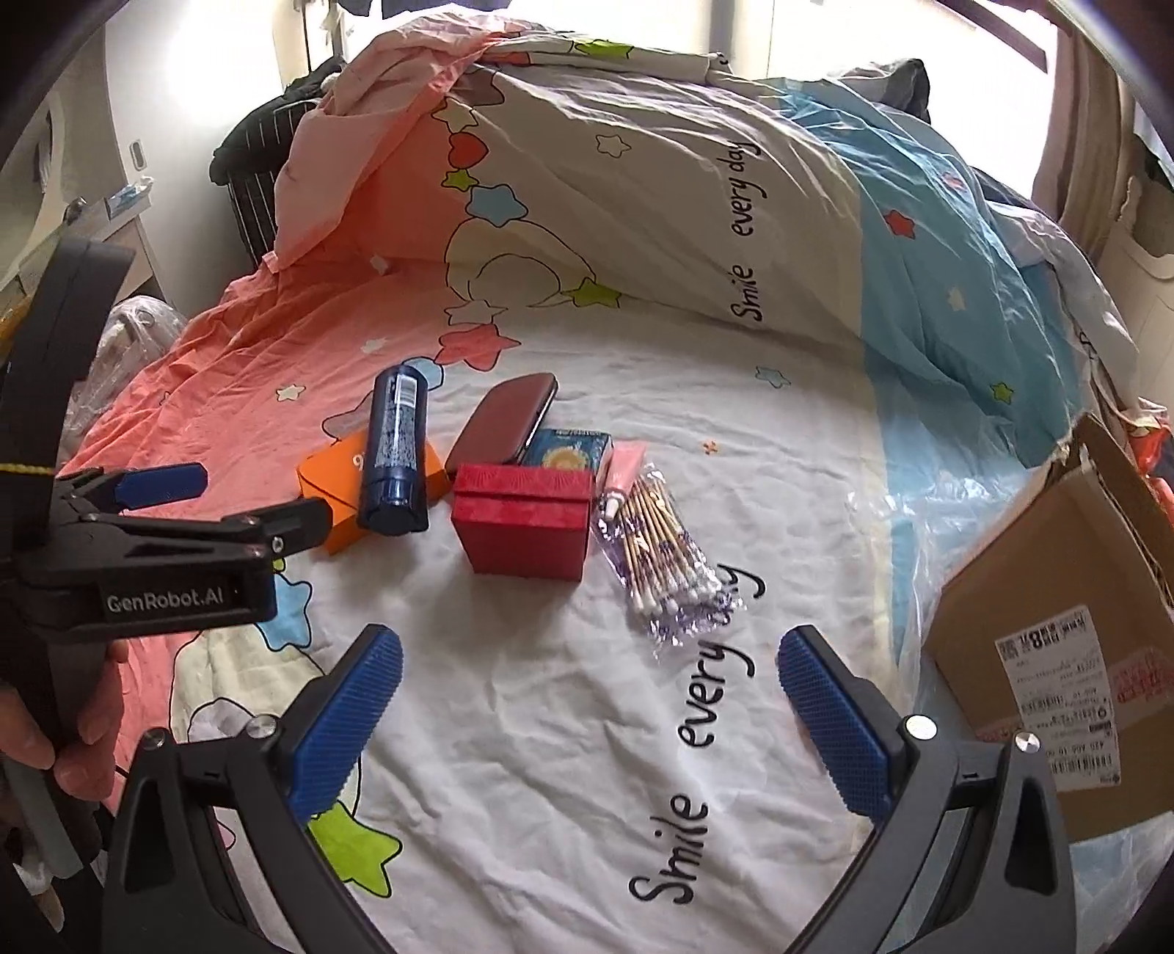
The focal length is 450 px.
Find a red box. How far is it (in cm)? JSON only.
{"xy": [519, 521], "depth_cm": 21.4}
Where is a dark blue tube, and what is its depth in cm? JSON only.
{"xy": [393, 498], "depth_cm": 23.7}
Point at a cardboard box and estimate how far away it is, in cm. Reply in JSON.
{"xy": [332, 472], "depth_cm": 28.6}
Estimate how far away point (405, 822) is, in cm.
17.9
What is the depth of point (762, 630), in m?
0.248
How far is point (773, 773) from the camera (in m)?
0.196
